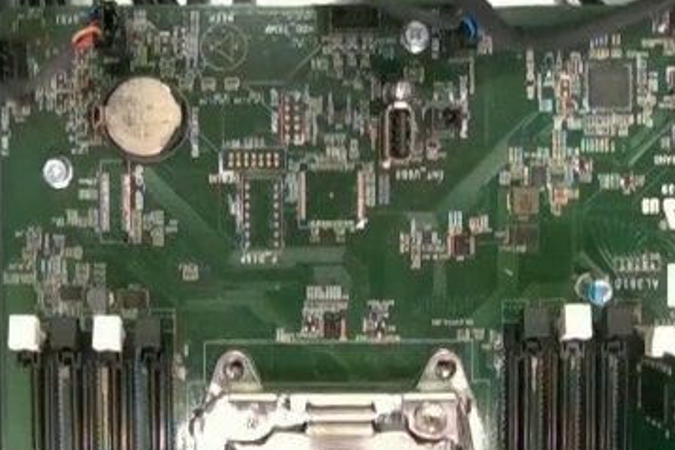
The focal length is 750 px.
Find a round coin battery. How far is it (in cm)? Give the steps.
Position in the image: (146, 115)
Endpoints: (115, 143), (171, 87)
Size in the image = sqrt((171 - 115)^2 + (143 - 87)^2) = 79 px
Physical size ≈ 2.1 cm
Distance from the camera = focal length * physical size / size in the image = 750 * 2.1 / 79 = 19.9 cm
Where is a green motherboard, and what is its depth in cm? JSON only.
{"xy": [330, 225], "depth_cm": 20.0}
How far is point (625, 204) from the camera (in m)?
0.200
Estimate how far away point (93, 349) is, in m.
0.192
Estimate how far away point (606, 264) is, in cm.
20.0
